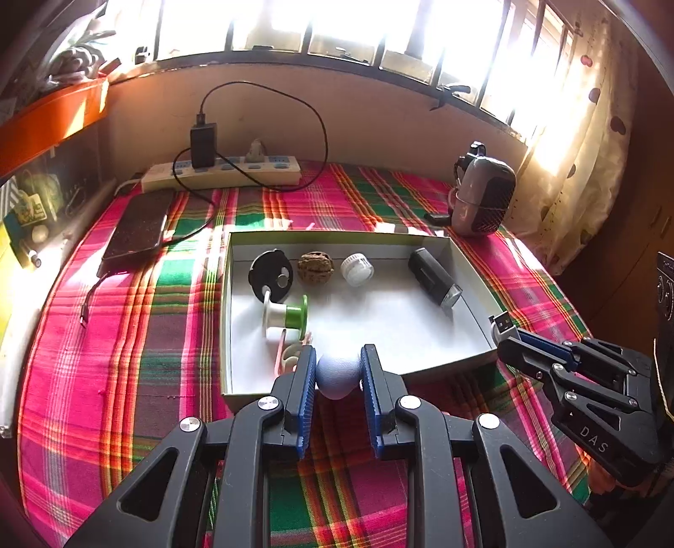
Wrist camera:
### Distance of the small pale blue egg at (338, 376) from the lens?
Approximately 11 centimetres.

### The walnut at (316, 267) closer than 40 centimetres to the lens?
Yes.

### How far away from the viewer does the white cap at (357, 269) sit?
Approximately 23 centimetres.

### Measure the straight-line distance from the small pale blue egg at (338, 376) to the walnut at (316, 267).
Around 13 centimetres.

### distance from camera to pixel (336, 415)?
It's roughly 16 centimetres from the lens.

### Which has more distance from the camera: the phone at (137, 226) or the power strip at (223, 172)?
My answer is the power strip.

